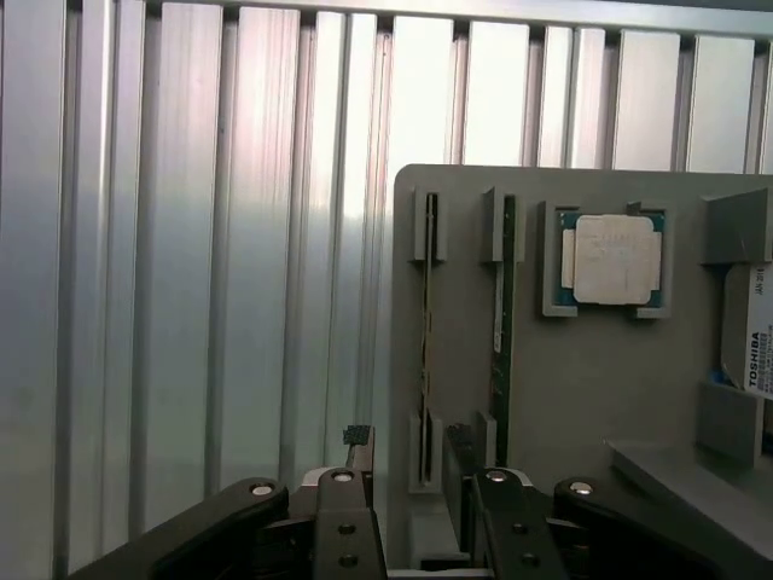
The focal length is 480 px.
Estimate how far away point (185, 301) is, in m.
0.250
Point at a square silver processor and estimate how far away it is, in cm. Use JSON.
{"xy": [614, 256], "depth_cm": 22.9}
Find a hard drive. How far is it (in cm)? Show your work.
Position in the image: (754, 349)
Opposite edges: (746, 265), (746, 390)
Span in the image = 390 - 265 = 125 px
Physical span ≈ 5.9 cm
Distance = focal length · physical span / span in the image = 480 · 5.9 / 125 = 22.7 cm
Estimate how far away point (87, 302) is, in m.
0.250
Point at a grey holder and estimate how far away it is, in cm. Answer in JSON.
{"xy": [568, 399], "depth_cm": 24.4}
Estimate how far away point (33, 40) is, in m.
0.246
